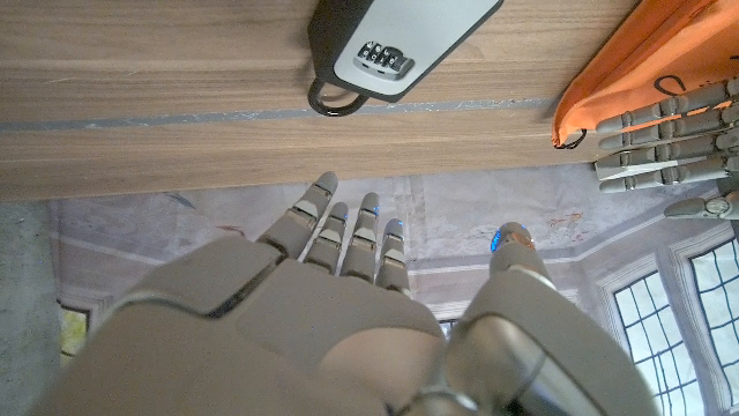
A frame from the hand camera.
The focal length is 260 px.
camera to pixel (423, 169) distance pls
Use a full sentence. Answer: The camera is separated from pixel (423, 169) by 0.57 metres.
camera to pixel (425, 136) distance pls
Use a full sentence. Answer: The camera is separated from pixel (425, 136) by 0.42 metres.
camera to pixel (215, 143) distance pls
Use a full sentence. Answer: The camera is separated from pixel (215, 143) by 0.37 metres.
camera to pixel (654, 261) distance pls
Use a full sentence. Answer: The camera is separated from pixel (654, 261) by 0.67 metres.
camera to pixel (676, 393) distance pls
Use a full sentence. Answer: The camera is separated from pixel (676, 393) by 0.60 metres.
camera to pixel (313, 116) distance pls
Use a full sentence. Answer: The camera is separated from pixel (313, 116) by 0.33 metres.
